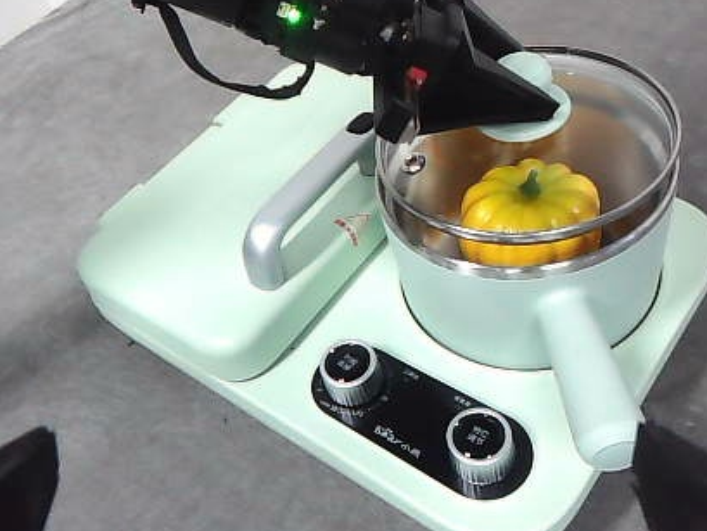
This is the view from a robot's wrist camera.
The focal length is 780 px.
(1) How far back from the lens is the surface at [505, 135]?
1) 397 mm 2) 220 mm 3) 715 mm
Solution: 1)
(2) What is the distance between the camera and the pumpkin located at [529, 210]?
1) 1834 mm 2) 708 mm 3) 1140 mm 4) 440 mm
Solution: 4)
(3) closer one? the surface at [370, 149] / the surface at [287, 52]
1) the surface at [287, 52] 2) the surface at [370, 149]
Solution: 1)
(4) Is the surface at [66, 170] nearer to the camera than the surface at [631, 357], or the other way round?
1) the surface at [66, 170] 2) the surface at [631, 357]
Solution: 2)
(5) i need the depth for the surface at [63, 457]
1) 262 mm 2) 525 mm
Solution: 2)
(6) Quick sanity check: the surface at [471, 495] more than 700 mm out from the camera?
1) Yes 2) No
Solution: 2)
